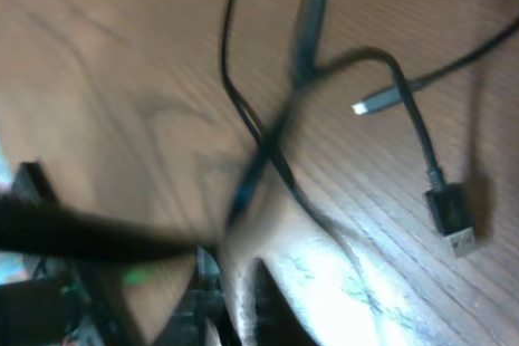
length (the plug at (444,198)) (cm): 3.4
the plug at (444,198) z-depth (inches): 7.0
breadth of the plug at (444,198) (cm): 1.6
